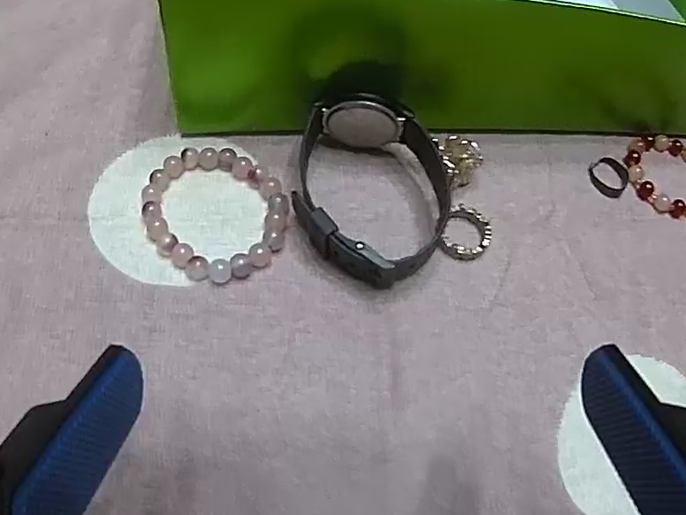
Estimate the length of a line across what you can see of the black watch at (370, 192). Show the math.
True size ≈ 6.6 cm
Edge pixels: (343, 270), (400, 106)
Size in pixels = √((400 - 343)² + (270 - 106)²) = 174 px
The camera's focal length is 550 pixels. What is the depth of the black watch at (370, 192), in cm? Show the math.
Depth = focal length · true size / size in pixels = 550 · 6.6 / 174 = 20.9 cm
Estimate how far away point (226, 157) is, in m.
0.21
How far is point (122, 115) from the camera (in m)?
0.22
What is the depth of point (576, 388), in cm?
17.7
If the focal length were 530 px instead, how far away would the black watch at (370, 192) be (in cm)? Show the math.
Depth = focal length · true size / size in pixels = 530 · 6.6 / 174 = 20.1 cm
